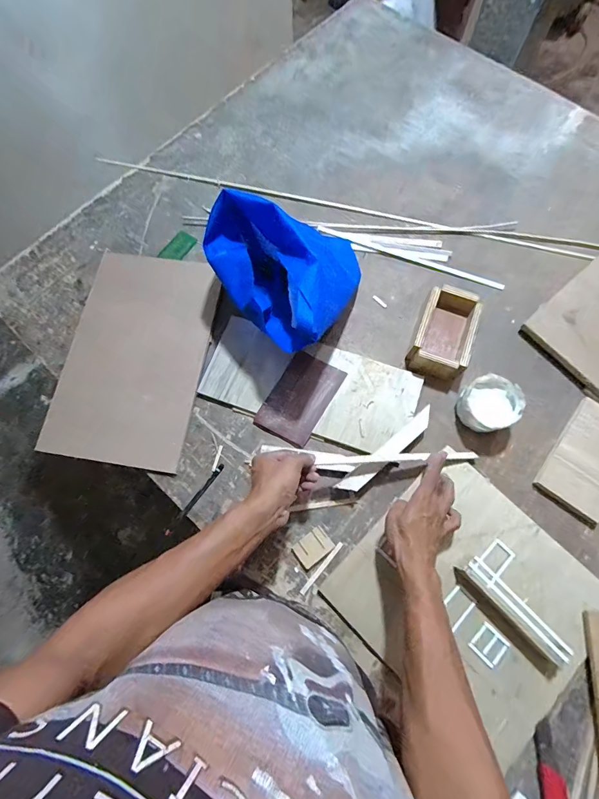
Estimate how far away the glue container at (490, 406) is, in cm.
61.7
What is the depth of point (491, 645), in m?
0.53
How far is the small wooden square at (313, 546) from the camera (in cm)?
57.8
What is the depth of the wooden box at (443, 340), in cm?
65.6
